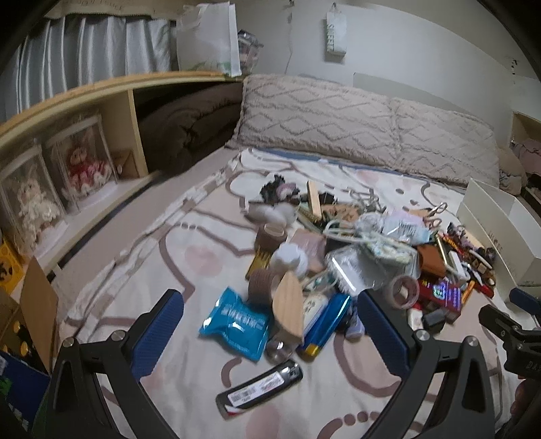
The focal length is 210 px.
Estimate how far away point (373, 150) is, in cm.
66.2
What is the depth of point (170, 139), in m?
0.45
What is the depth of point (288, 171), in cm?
53.0
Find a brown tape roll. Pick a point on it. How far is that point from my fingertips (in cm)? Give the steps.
Where the fingertips would meet: at (268, 286), depth ≈ 13.1 cm
Brown tape roll: at (271, 235), depth ≈ 28.3 cm
Ahead = object depth − fingertip depth = 28.3 − 13.1 = 15.2 cm
Right of the fingertips ≈ 0.4 cm
Down from the fingertips ≈ -3.0 cm
Total distance = √(ahead² + right² + down²) = √(15.2² + 0.4² + (-3.0)²) = 15.5 cm
